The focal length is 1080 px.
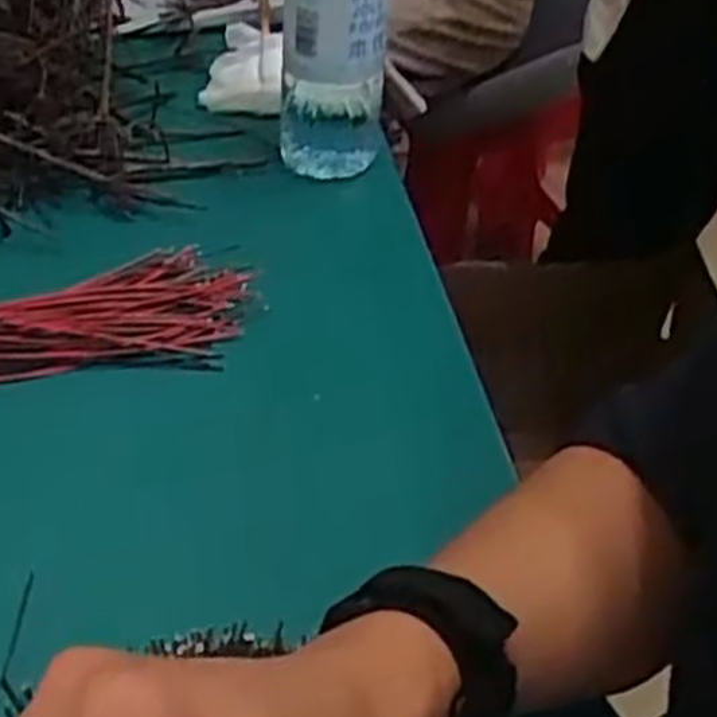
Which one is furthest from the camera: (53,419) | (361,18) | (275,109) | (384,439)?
(275,109)

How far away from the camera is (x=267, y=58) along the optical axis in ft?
2.80

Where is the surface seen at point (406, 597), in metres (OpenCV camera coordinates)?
(0.014, 0.071, 0.323)

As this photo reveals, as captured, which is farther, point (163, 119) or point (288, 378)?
point (163, 119)

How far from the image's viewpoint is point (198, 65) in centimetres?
85.1

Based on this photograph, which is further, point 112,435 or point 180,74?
point 180,74

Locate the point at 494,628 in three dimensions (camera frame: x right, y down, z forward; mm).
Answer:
(40, 80, 325)

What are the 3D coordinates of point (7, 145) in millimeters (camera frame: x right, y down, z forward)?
(-224, -136, 672)

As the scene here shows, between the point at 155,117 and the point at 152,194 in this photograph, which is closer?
the point at 152,194

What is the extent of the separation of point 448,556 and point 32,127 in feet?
1.41

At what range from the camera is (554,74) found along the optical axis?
1.57 metres

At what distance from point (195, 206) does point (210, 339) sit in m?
0.13

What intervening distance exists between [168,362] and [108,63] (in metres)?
0.31

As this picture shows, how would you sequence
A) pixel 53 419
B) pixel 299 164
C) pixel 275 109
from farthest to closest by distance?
pixel 275 109 → pixel 299 164 → pixel 53 419

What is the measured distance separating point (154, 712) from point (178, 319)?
362 millimetres

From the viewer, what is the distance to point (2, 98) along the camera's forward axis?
673mm

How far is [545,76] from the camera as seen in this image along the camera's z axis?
1570 millimetres

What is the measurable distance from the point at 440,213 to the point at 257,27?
768mm

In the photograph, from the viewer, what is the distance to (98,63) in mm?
777

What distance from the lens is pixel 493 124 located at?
155.3 cm

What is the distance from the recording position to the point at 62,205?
0.67 meters

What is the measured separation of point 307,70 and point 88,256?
175 mm

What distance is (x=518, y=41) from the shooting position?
1511 mm
